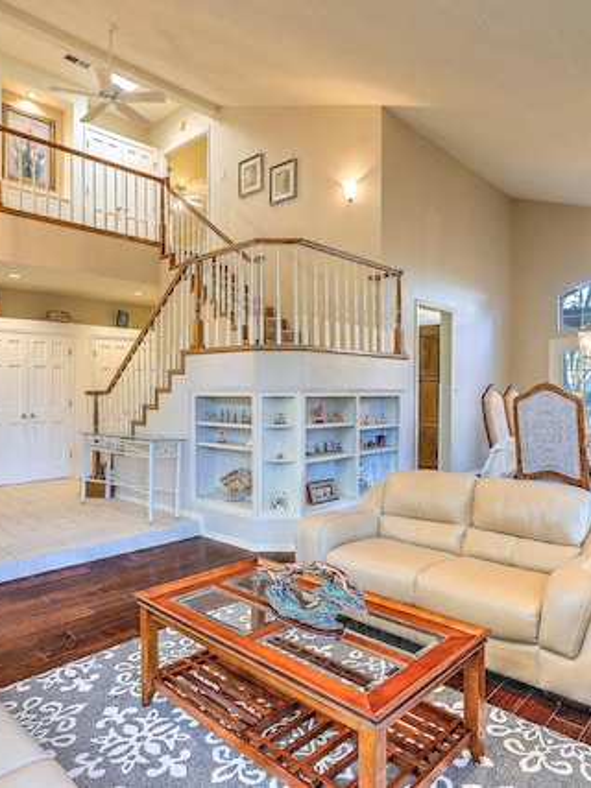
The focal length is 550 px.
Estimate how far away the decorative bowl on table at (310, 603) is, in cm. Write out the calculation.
Endpoints: (267, 578), (367, 612)
Real span: about 40.5 cm
Apparent span = sqrt((367 - 267)^2 + (612 - 578)^2) = 106 px
Distance = focal length * real span / apparent span = 550 * 40.5 / 106 = 210.1 cm
